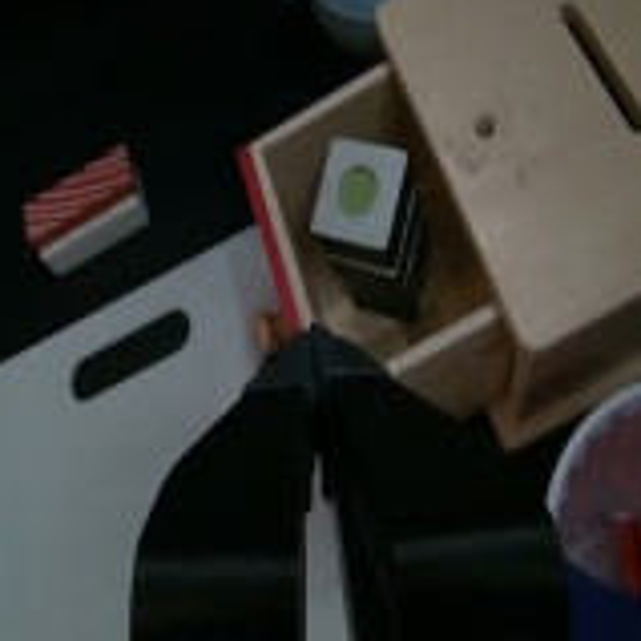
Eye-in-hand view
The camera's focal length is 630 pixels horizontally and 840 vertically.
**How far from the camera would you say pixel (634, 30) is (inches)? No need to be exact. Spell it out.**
Ten inches

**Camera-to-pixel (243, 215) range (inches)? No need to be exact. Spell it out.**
Sixteen inches

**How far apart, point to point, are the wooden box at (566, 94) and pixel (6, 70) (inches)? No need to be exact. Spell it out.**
Seventeen inches

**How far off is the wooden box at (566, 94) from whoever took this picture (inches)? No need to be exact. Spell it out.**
Ten inches

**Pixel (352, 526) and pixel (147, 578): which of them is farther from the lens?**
Pixel (352, 526)

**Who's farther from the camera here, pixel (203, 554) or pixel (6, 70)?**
Pixel (6, 70)

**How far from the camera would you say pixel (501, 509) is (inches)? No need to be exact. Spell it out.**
Three inches

